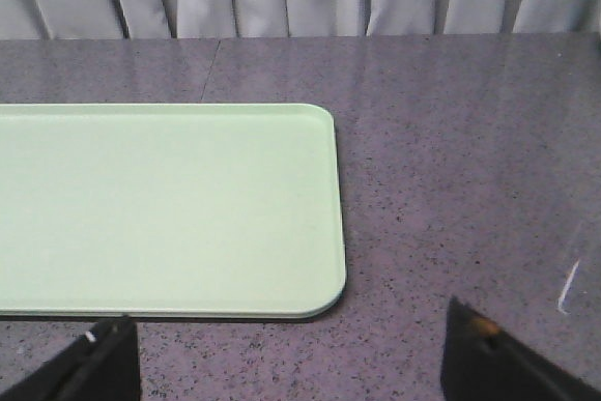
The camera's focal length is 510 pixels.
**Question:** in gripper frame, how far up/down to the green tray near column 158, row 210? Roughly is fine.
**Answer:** 0.07 m down

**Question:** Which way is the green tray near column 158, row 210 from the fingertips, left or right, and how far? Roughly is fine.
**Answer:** 0.10 m to the left

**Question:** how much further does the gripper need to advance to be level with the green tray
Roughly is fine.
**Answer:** 0.28 m

